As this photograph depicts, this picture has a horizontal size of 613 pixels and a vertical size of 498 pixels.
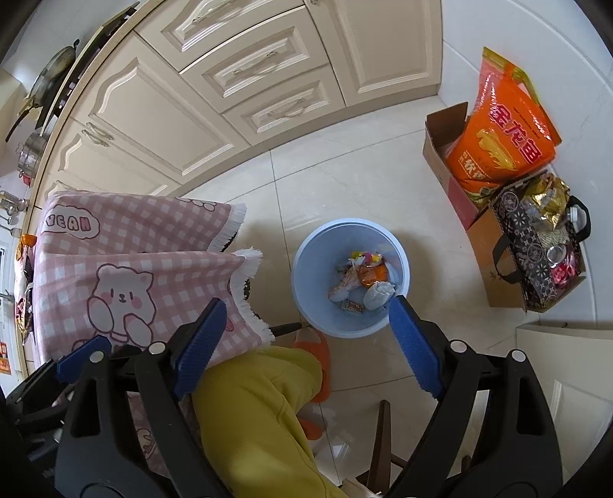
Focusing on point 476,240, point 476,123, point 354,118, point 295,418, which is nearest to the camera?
point 295,418

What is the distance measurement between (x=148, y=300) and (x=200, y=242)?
0.610ft

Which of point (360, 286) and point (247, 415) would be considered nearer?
point (247, 415)

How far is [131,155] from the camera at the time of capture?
0.713 m

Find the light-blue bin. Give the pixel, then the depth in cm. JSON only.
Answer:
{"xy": [307, 249], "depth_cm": 51.6}

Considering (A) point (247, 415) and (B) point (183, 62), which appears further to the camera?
(B) point (183, 62)

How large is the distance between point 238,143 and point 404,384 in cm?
103.0

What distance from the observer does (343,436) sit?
566 millimetres

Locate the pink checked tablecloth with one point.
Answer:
(127,249)

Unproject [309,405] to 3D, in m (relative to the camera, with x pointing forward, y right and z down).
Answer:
(0.639, 0.005, 0.563)

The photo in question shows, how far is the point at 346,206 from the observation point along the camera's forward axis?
30.87 inches

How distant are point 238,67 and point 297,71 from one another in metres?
0.181

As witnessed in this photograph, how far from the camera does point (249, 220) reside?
0.906m

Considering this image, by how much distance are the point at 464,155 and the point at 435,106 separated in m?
0.408

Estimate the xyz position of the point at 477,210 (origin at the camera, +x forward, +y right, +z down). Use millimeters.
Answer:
(459, 406, -60)

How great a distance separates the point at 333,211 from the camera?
0.797 metres

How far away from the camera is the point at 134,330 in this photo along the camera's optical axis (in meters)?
0.160

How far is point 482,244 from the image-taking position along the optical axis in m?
0.509

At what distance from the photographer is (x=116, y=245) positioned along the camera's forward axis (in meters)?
0.224
